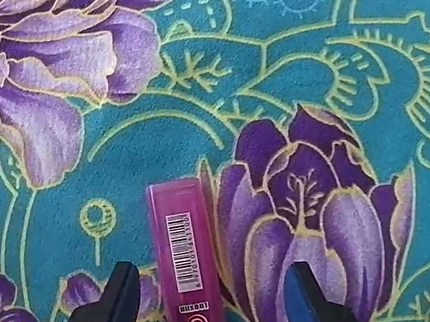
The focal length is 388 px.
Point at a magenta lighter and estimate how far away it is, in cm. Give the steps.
Pixel: (195, 301)
Opposite edges: (162, 298), (219, 288)
Apparent span = √((219 − 162)² + (298 − 288)²) = 58 px
Actual span ≈ 1.9 cm
Distance from the camera = focal length × actual span / apparent span = 388 × 1.9 / 58 = 12.7 cm
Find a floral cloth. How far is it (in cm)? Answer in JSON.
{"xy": [273, 4], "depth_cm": 15.0}
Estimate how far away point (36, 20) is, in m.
0.15
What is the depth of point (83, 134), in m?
0.14
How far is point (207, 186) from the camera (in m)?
0.14
